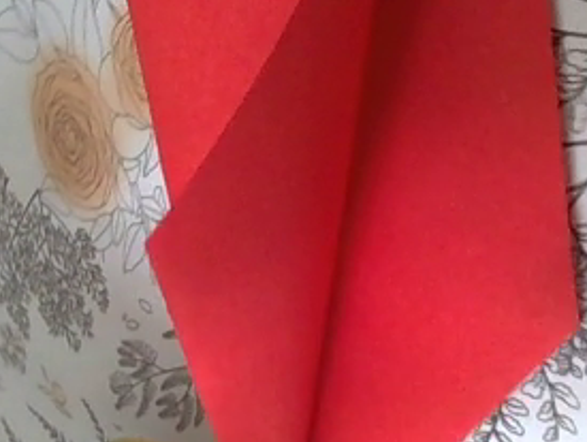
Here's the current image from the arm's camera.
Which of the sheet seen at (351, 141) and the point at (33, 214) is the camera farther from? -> The point at (33, 214)
